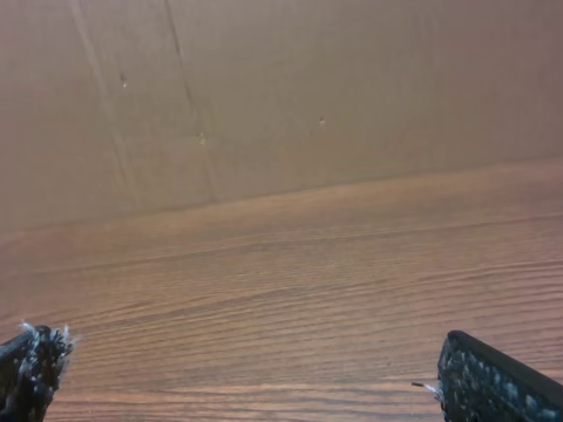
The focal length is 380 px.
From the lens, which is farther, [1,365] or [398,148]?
[398,148]

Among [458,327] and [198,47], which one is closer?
[458,327]

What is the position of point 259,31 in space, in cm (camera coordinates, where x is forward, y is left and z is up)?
(53.9, 3.2, 25.7)

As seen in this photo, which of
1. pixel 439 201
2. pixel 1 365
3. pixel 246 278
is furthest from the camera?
pixel 439 201

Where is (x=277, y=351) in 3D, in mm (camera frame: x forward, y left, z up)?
(336, 4, -124)

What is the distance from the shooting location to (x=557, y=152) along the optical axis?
602mm

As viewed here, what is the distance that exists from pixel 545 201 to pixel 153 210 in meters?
0.585

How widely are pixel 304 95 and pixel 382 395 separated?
428 millimetres

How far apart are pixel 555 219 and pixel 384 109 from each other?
0.262 metres

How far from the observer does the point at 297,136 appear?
604 millimetres

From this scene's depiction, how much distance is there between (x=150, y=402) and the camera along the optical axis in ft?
1.004

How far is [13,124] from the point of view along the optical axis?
0.608 meters

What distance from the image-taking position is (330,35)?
0.539m

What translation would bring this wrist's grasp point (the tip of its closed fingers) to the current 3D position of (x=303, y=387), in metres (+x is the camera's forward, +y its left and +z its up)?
(0.204, -0.023, -0.104)

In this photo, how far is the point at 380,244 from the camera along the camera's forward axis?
0.461 meters

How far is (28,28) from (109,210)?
1.019 feet

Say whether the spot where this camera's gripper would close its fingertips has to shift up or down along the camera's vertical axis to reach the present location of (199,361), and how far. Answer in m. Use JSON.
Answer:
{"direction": "down", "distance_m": 0.101}

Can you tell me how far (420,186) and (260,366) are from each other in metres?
0.379

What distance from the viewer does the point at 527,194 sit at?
1.675ft

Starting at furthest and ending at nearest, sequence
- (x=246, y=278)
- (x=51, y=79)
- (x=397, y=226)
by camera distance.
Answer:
(x=51, y=79) → (x=397, y=226) → (x=246, y=278)

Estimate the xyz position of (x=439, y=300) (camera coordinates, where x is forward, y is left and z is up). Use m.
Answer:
(0.362, -0.145, -0.083)

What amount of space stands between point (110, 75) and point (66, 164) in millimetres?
183

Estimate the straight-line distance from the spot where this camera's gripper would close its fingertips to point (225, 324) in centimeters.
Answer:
29.7

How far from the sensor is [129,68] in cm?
56.5

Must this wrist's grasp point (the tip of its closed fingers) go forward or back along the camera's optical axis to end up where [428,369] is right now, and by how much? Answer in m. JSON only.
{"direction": "forward", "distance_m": 0.203}

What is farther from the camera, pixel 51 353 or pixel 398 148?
pixel 398 148

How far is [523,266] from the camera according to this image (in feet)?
1.266
